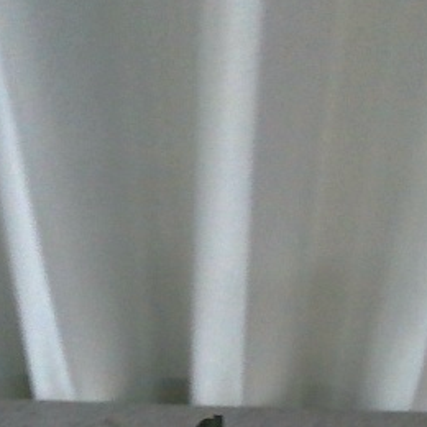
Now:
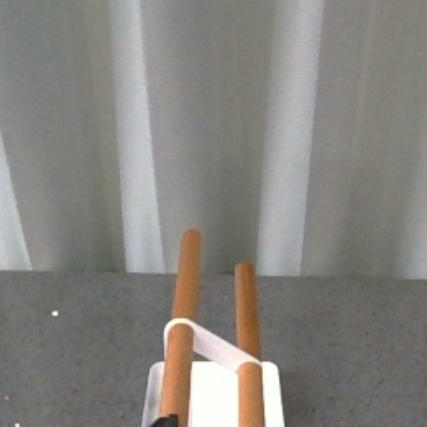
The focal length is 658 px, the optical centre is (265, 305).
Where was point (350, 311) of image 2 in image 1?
out of view
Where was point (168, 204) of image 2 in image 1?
[72, 331]
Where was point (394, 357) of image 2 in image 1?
out of view
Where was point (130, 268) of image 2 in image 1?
[37, 391]
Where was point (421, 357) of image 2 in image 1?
out of view
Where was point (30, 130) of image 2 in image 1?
out of view
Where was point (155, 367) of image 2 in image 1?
out of view
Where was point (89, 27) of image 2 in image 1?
out of view
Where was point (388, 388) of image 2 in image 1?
out of view
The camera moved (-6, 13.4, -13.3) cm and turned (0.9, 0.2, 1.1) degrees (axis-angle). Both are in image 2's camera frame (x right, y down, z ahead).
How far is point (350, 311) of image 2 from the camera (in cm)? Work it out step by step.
Same point in image 1: out of view, so can't triangulate
Depth ≈ 67.2 cm
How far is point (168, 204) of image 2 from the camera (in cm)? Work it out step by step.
Same point in image 1: (72, 331)
Lens distortion: small
With the camera's turn undone = (72, 331) rotated by (-0.9, -0.2, -1.1) degrees = (70, 345)
Disparity in y = 345 − 204 = 141 px
Pixels from centre = 345 − 305 = 40 px
Depth = (focal length × move down − pixels from centre × move ahead) / disparity = (658 × 13.4 − 40 × (-13.3)) / 141 = (8817.2 − (-532)) / 141 = 9349.2 / 141 = 66.3 cm
